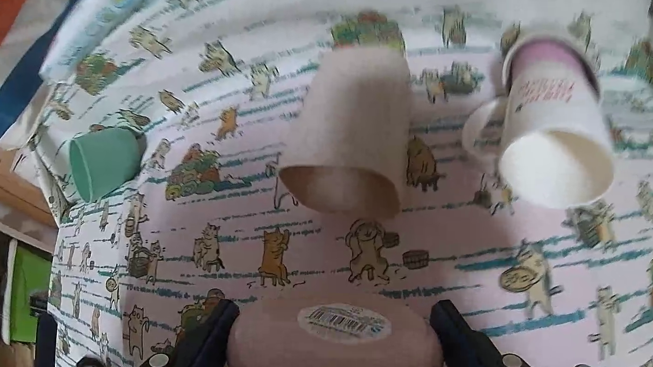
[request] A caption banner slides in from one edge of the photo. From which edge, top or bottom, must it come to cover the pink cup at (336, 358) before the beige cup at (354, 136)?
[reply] Bottom.
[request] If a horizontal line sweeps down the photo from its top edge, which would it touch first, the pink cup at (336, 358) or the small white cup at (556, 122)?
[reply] The small white cup.
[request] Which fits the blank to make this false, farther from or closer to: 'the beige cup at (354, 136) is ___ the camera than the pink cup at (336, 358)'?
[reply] Closer to.
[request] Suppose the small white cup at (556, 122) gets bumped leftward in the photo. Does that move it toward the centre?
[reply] Yes.
